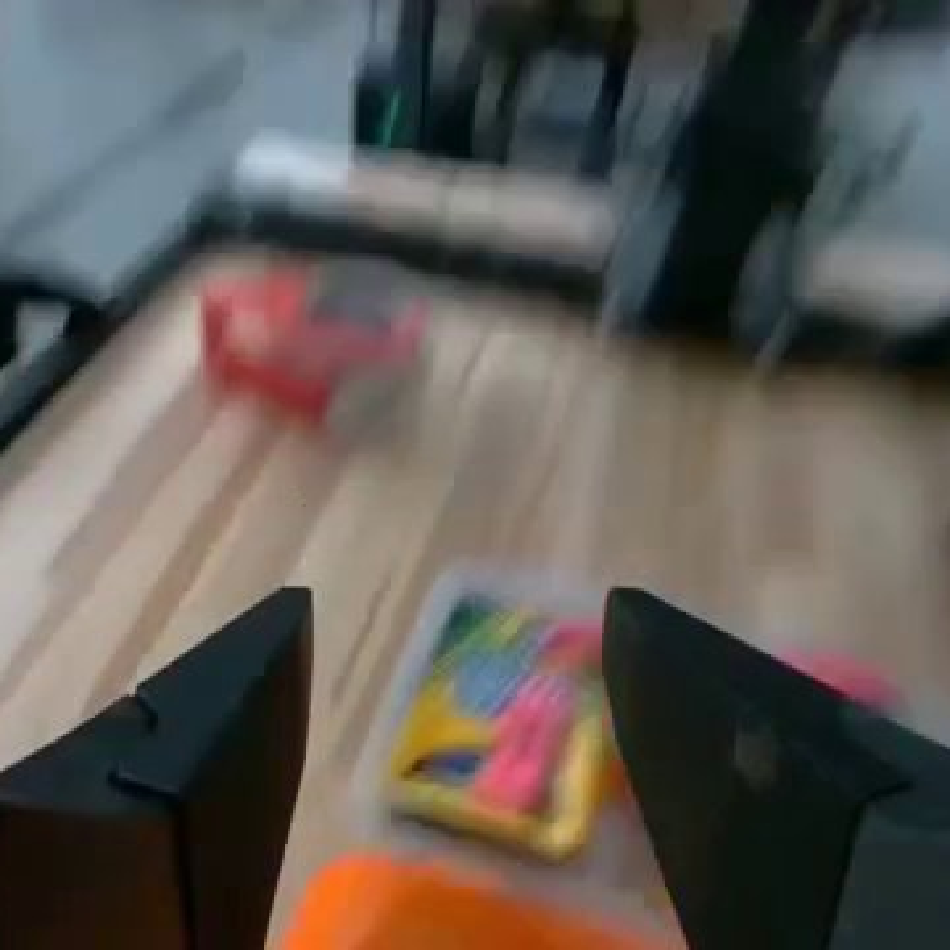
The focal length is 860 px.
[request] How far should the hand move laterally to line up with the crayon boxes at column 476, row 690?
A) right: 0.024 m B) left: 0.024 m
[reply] A)
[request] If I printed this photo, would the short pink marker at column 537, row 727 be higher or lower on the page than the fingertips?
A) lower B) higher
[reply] A)
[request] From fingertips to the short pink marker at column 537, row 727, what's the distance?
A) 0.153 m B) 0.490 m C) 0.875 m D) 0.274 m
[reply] D)
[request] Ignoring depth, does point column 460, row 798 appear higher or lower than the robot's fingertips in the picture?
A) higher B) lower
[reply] B)
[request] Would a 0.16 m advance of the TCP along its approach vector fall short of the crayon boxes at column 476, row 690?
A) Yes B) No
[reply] A)
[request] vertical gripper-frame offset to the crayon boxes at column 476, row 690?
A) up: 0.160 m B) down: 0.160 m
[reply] B)
